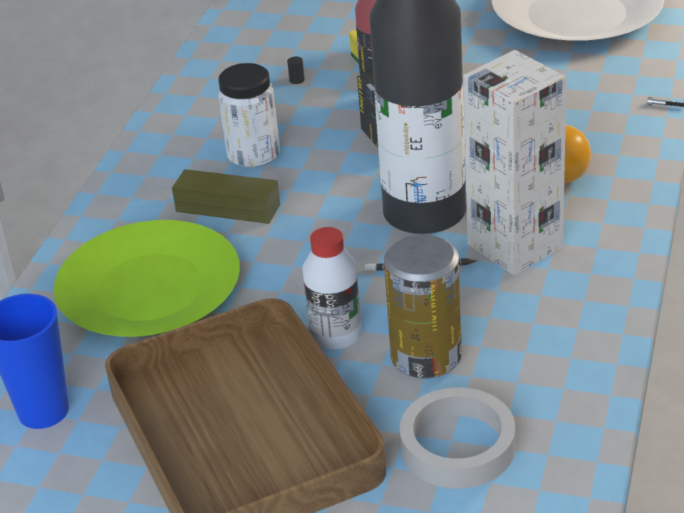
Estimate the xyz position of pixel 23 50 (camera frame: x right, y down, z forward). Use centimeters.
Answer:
(-77.3, -50.1, 362.5)

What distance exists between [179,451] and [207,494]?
6.1cm

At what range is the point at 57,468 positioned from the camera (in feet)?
4.30

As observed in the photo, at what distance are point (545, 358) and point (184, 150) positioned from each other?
1.749 ft

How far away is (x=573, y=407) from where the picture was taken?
4.348ft

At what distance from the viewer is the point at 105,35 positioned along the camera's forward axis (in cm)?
365.2

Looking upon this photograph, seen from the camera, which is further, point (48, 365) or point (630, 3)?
point (630, 3)

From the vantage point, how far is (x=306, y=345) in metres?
1.39

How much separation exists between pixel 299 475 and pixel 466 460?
0.474 ft

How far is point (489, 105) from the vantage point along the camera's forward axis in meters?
1.39

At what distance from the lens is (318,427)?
4.345 ft

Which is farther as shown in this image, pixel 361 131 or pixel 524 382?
pixel 361 131

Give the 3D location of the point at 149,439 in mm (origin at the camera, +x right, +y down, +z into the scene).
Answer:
(-171, 163, 1327)

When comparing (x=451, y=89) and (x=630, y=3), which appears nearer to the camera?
(x=451, y=89)

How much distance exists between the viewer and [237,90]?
1597mm

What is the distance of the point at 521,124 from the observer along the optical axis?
54.14 inches

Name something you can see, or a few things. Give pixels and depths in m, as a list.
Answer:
- bolt (663, 102): 1.695 m
- bottle (331, 291): 1.367 m

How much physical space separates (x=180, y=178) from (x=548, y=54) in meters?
0.50
